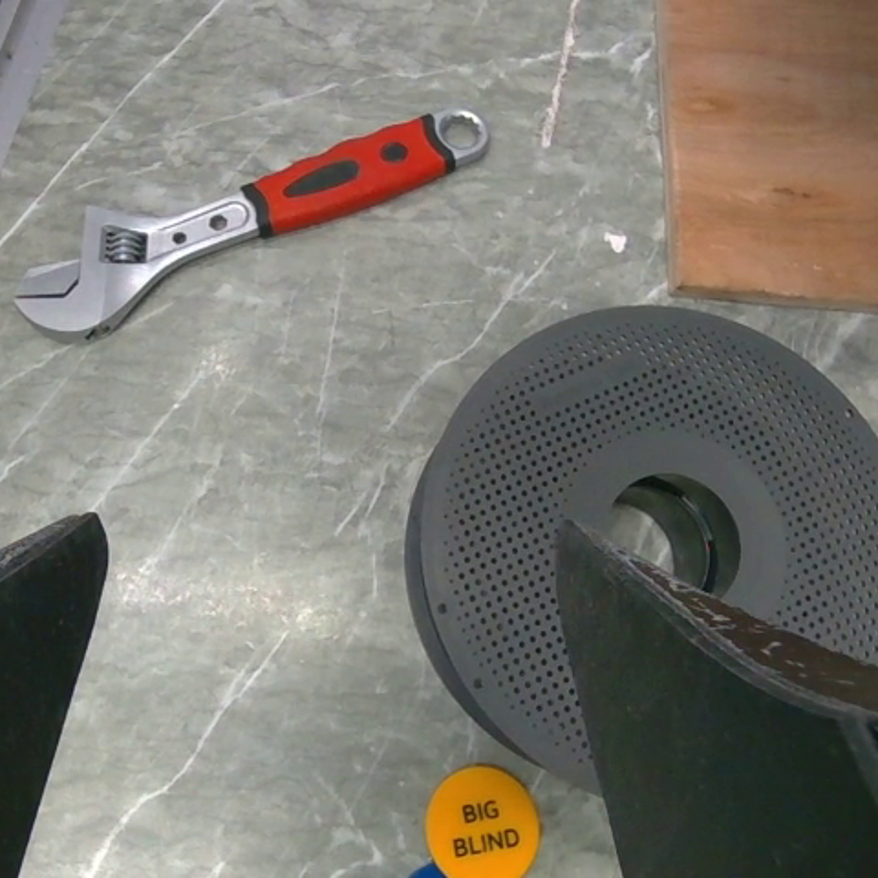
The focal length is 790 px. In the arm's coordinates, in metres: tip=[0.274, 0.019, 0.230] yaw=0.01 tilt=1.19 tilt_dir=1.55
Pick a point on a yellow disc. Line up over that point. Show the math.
Yellow disc: at (481, 814)
Spot straight below the gripper: (312, 627)
Offset right in the image ≈ 0.074 m
Offset up in the image ≈ -0.078 m
Image right, in the arm's axes = (cos(yaw), sin(yaw)) = (cos(0.01), sin(0.01)) = (1.000, 0.010)
Image up, in the arm's axes = (-sin(yaw), cos(yaw)) = (-0.010, 1.000)
Move = offset right × image right + offset up × image up = 0.074 × (1.000, 0.010) + (-0.078) × (-0.010, 1.000) = (0.075, -0.077) m
Goal = tip + move = (0.274, 0.019) + (0.075, -0.077) = (0.349, -0.058) m
Length of the move = √(0.075² + (-0.077)²) = 0.107 m
Lined up to begin with (within 0.02 m)? 0.107 ≥ 0.02, so no
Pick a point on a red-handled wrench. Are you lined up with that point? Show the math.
Red-handled wrench: at (77, 297)
Spot straight below the gripper: (312, 627)
Offset right in the image ≈ -0.116 m
Offset up in the image ≈ 0.153 m
Image right, in the arm's axes = (cos(yaw), sin(yaw)) = (cos(0.01), sin(0.01)) = (1.000, 0.010)
Image up, in the arm's axes = (-sin(yaw), cos(yaw)) = (-0.010, 1.000)
Move = offset right × image right + offset up × image up = -0.116 × (1.000, 0.010) + 0.153 × (-0.010, 1.000) = (-0.118, 0.152) m
Goal = tip + move = (0.274, 0.019) + (-0.118, 0.152) = (0.156, 0.171) m
Length of the move = √((-0.118)² + 0.152²) = 0.192 m
Lined up (within 0.02 m)? 0.192 ≥ 0.02, so no
